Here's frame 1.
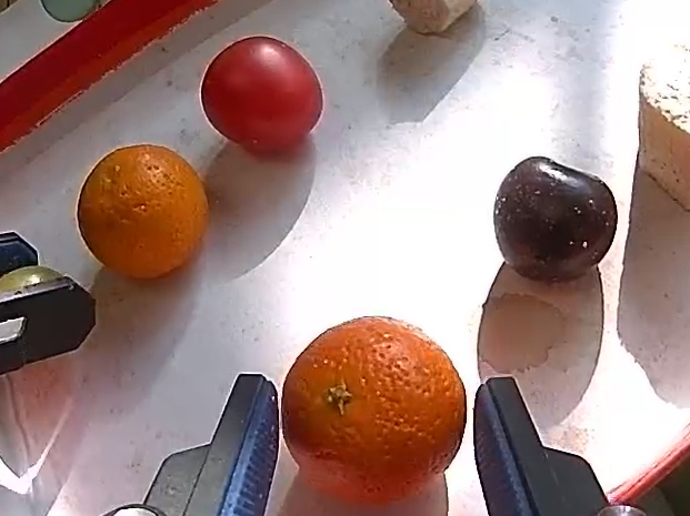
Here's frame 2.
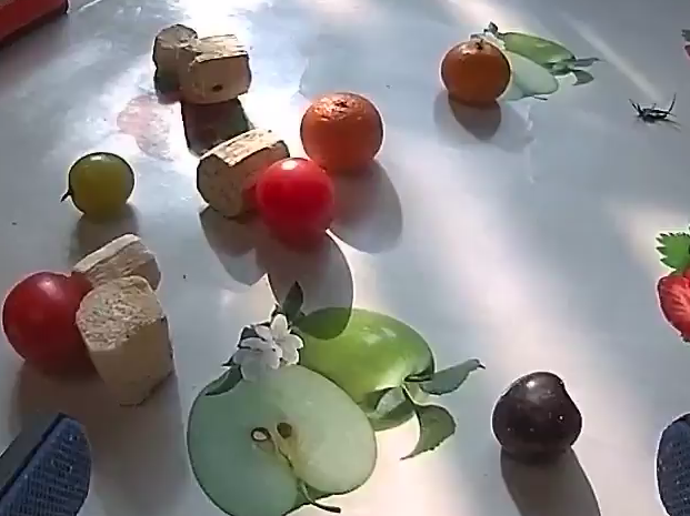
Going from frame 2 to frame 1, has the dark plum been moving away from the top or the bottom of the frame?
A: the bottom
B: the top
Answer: A
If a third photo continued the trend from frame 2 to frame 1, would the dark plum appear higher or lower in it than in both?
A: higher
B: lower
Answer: A
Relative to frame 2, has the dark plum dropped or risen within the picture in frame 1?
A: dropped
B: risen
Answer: B
